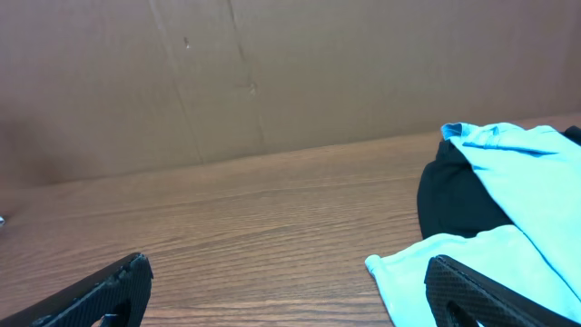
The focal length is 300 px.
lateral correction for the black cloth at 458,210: right
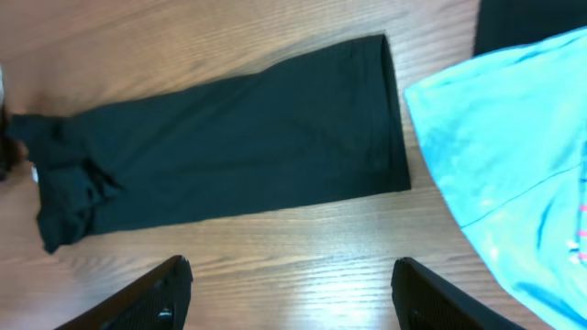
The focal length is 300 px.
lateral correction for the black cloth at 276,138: left
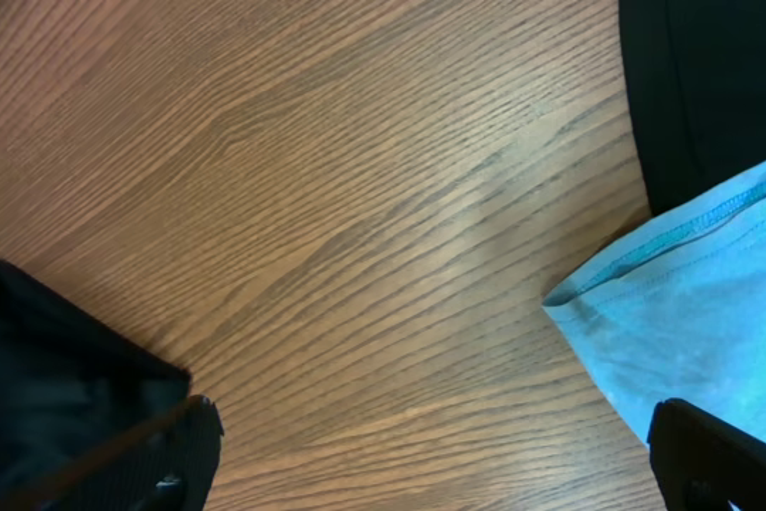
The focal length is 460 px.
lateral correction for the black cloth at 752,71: right
